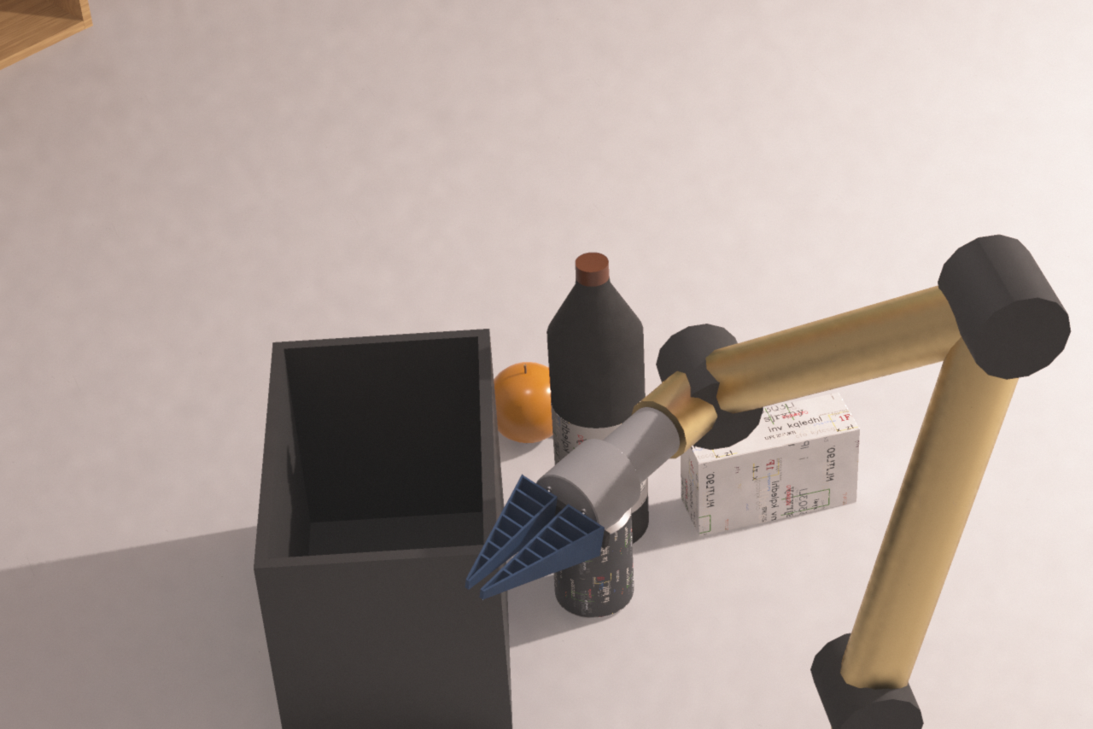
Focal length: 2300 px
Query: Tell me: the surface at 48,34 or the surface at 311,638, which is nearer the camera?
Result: the surface at 311,638
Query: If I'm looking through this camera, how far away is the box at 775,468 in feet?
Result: 7.1 ft
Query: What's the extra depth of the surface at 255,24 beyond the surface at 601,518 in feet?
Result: 4.1 ft
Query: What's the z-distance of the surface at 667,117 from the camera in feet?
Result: 9.1 ft
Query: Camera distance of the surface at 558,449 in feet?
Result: 7.0 ft
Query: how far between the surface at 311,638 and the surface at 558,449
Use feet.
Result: 1.1 ft
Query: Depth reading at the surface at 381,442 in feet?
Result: 7.2 ft
